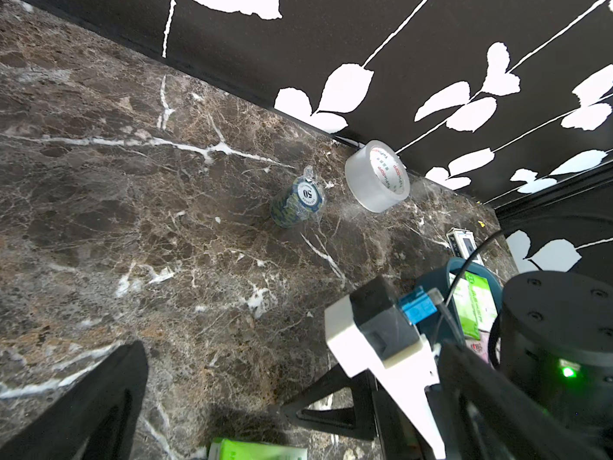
Let me know the depth of the translucent grey tape roll. Tell me briefly. I'd estimate 17.0 inches.
Which way is the translucent grey tape roll from the gripper, left or right? Tell me briefly. It's right for the translucent grey tape roll.
